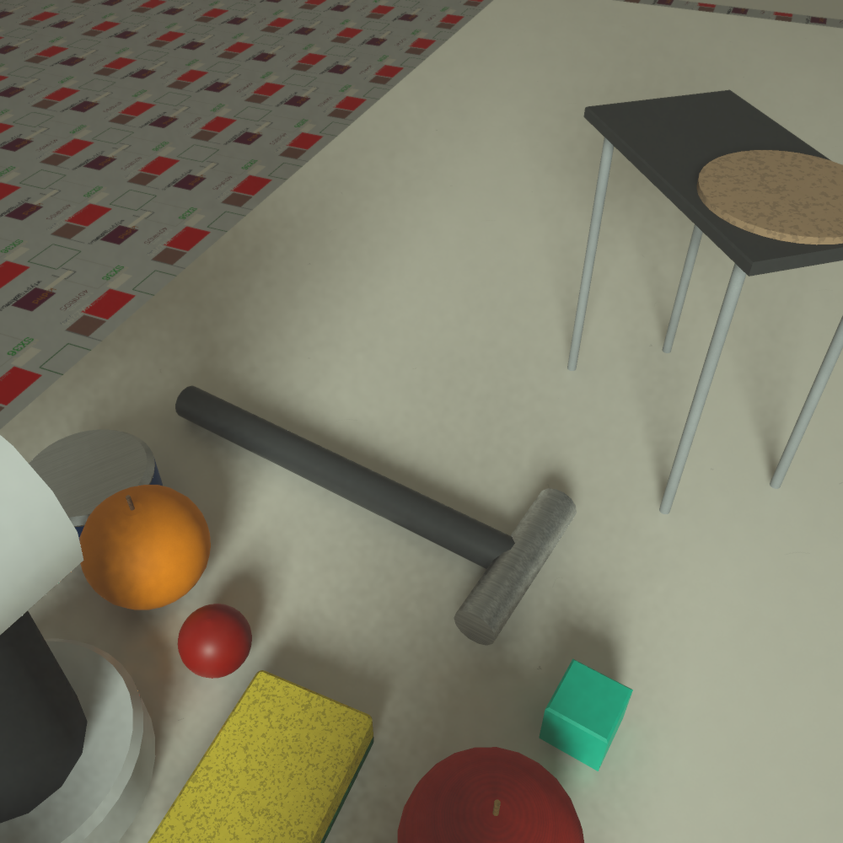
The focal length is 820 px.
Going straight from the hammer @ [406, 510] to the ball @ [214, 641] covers 144 millimetres.
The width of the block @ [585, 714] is 35 millimetres.
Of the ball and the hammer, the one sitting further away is the hammer.
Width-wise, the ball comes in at 38 millimetres.
